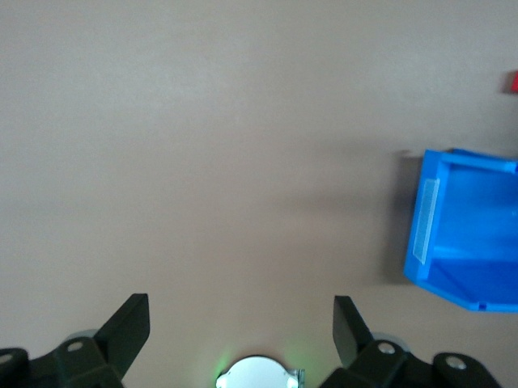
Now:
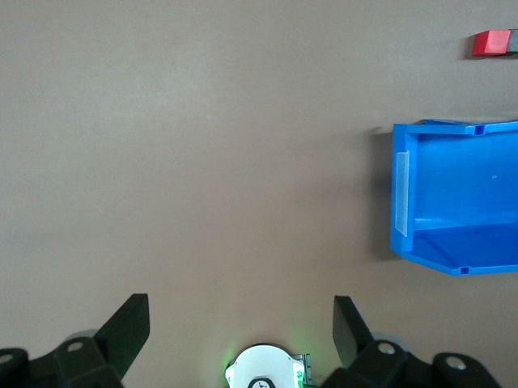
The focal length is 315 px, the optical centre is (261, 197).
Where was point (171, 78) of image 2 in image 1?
[204, 73]
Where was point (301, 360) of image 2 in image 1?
[296, 376]
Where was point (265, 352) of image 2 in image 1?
[259, 364]
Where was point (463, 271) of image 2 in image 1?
[481, 307]
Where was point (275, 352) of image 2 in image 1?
[270, 365]
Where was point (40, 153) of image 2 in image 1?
[51, 133]
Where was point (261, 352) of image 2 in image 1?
[255, 364]
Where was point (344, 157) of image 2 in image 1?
[369, 176]
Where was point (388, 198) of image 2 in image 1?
[407, 223]
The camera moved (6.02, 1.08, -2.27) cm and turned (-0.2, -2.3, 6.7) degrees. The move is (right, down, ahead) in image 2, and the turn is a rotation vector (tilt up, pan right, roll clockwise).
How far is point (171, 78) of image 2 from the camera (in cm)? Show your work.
Match in image 1: (204, 73)
Lens distortion: small
Without the rotation = (204, 73) rotated by (0.2, 2.3, -6.7) degrees = (203, 79)
Disparity in x = 203 - 171 = 32 px
Pixels from centre = 203 - 261 = -58 px
Depth = (focal length × move right - pixels from centre × move ahead) / disparity = (315 × 6.02 - (-58) × (-2.27)) / 32 = (1896.3 - 131.66) / 32 = 1764.64 / 32 = 55.1 cm
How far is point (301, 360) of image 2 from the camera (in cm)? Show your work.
Match in image 1: (296, 376)
Lens distortion: small
Without the rotation = (296, 376) rotated by (0.2, 2.3, -6.7) degrees = (329, 370)
Disparity in x = 329 - 301 = 28 px
Pixels from centre = 329 - 261 = 68 px
Depth = (focal length × move right - pixels from centre × move ahead) / disparity = (315 × 6.02 - 68 × (-2.27)) / 28 = (1896.3 - (-154.36)) / 28 = 2050.66 / 28 = 73.2 cm
